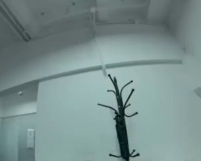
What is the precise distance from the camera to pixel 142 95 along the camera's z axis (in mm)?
1323

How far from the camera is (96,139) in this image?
3.428 feet

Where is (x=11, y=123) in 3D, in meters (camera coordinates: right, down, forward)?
(-4.033, 1.712, 3.255)

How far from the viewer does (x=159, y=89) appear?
136.6 centimetres

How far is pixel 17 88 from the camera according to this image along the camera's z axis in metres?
1.627

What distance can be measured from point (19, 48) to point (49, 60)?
4.390 ft

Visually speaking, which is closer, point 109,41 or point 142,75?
point 142,75

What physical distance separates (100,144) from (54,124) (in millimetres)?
652

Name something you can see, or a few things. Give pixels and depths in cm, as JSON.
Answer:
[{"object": "umbrella", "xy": [122, 138], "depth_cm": 70.6}]

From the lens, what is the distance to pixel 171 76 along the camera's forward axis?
1.479 meters

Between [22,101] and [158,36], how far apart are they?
506.6 cm

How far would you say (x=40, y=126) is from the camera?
116.0 cm

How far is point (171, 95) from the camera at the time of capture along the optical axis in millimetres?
1301

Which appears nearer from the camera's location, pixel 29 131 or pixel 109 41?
pixel 109 41

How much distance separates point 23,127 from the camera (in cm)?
314.9

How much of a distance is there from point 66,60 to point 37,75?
576mm

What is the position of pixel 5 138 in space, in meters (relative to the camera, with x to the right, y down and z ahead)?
(-4.252, 2.331, 2.867)

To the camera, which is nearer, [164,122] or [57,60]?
[164,122]
